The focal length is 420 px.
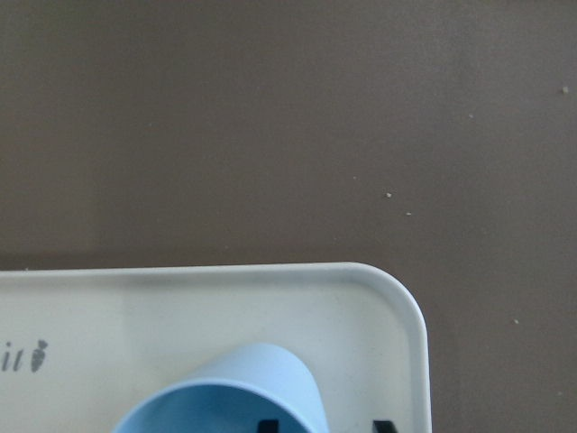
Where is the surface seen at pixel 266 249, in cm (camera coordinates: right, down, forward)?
(-1.2, 1.7, 21.0)

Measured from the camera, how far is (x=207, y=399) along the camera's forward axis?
0.675 feet

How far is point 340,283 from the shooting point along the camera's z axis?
203 mm

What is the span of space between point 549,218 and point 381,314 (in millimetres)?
91

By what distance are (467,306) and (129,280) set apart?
0.17 m

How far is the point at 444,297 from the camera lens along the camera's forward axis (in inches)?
7.85

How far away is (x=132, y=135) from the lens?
22.0 cm

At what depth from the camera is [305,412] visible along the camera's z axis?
175mm

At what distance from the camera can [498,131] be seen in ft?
0.66

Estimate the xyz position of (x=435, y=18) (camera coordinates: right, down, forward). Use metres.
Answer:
(0.072, -0.097, 0.206)

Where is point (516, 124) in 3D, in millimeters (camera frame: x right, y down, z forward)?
(109, -44, 200)

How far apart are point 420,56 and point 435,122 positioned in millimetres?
34

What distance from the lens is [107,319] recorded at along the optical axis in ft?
0.71

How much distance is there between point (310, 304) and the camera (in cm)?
20.4

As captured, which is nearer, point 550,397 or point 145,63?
point 550,397

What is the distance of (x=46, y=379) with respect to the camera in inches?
8.55

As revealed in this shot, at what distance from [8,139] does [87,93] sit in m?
0.05

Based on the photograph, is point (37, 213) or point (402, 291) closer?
point (402, 291)

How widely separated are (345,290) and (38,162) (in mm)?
177

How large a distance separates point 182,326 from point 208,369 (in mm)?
26
